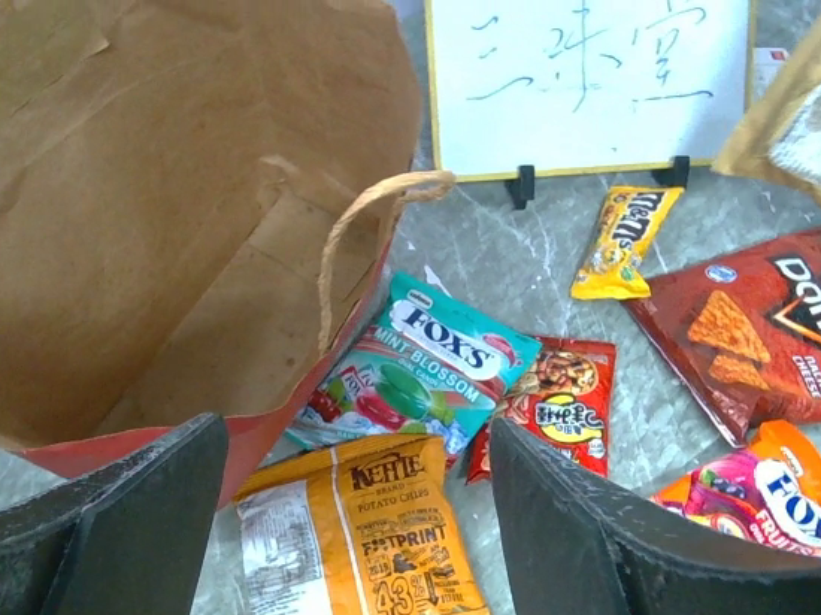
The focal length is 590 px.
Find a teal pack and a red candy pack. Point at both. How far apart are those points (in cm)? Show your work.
Teal pack: at (435, 364), depth ≈ 46.3 cm
Red candy pack: at (557, 399), depth ≈ 45.5 cm
Difference in the image plane ≈ 9.8 cm
Depth difference = 46.3 - 45.5 = 0.8 cm
Straight-line distance = √(difference in the image plane² + depth difference²) = √(9.8² + 0.8²) = 9.8 cm
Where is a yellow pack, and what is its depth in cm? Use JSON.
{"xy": [635, 212], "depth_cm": 51.6}
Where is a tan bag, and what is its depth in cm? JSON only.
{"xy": [133, 172], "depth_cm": 40.2}
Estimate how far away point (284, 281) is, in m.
0.524
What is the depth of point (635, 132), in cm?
53.5
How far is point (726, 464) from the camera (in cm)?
44.4
